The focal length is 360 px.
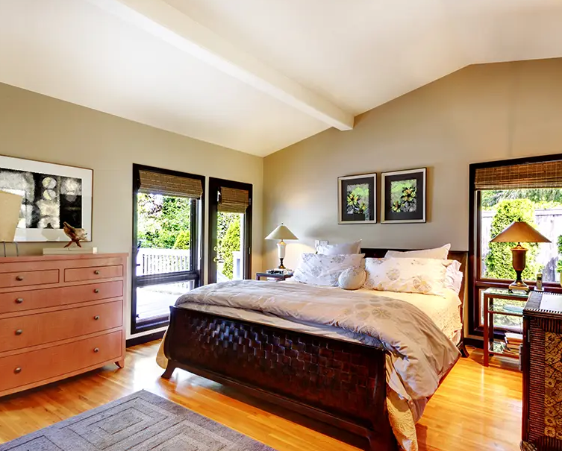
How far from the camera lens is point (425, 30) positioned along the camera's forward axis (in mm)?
3013

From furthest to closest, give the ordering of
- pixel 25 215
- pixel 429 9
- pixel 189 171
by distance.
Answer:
1. pixel 189 171
2. pixel 25 215
3. pixel 429 9

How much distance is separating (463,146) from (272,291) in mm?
2713

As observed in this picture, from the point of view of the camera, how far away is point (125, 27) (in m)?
2.72

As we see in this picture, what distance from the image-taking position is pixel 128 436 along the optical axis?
2211 mm

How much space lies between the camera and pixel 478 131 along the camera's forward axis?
3.81m

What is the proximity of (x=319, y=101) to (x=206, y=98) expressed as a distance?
1264mm

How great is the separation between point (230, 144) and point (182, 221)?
128 cm

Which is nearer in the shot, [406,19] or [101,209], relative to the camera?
[406,19]

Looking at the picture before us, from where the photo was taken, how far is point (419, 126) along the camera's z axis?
421 centimetres

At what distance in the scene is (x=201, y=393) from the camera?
9.19 feet

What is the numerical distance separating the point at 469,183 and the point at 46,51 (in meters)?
4.09

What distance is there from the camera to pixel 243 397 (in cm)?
272

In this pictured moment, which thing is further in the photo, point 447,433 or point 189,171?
point 189,171

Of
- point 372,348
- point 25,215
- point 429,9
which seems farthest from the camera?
point 25,215

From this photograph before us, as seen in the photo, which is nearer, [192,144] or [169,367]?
[169,367]

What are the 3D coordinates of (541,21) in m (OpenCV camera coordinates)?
(2.01, -1.57, 2.74)

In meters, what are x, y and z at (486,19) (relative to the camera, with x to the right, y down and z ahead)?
(1.61, -1.62, 2.79)

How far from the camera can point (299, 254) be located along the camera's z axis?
5.20 metres

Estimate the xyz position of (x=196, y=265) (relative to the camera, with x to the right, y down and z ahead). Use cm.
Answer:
(-110, 52, 472)

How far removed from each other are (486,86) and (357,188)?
69.8 inches

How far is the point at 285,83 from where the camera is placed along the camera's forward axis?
3.61 meters

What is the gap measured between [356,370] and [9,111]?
3430mm
